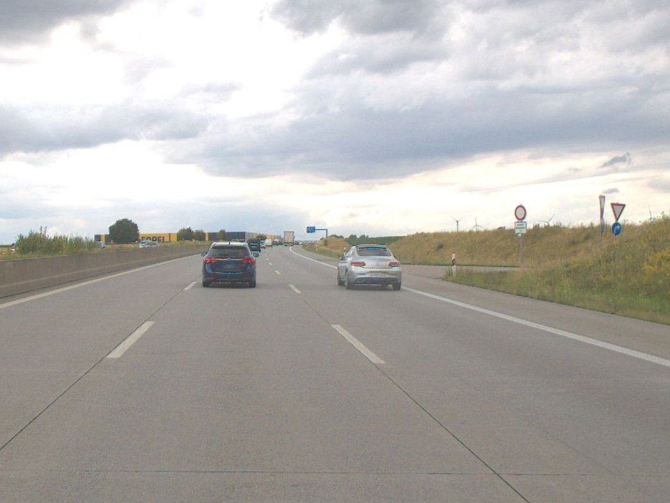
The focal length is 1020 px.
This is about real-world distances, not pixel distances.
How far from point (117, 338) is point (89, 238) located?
27126 mm

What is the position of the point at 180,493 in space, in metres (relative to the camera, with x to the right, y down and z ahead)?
(-0.95, 1.41, 6.18)

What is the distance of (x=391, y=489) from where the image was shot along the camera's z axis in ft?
21.0

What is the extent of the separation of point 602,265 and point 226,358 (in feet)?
83.8

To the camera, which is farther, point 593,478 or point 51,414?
point 51,414

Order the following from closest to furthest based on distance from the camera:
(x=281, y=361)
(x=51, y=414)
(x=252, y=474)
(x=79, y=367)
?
(x=252, y=474), (x=51, y=414), (x=79, y=367), (x=281, y=361)

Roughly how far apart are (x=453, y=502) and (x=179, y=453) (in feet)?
7.25

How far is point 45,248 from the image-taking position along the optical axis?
123 ft

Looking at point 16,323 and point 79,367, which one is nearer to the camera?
point 79,367

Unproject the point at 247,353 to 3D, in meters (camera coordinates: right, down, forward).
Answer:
(-1.23, 1.35, 14.17)

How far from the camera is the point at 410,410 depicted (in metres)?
9.61

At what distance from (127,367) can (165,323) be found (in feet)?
22.2

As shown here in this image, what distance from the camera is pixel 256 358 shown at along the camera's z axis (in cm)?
1341

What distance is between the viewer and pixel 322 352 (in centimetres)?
1429

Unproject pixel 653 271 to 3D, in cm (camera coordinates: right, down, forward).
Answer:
(959, 57, 3149)

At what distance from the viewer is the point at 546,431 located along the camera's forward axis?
8.66 meters

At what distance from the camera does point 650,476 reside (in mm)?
6950

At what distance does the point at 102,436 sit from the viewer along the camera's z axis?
7.93 meters

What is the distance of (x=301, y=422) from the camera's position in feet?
28.9

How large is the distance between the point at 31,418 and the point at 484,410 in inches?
162

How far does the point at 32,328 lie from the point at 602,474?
1259cm

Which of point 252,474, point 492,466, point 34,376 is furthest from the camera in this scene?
point 34,376

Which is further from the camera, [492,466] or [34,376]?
[34,376]
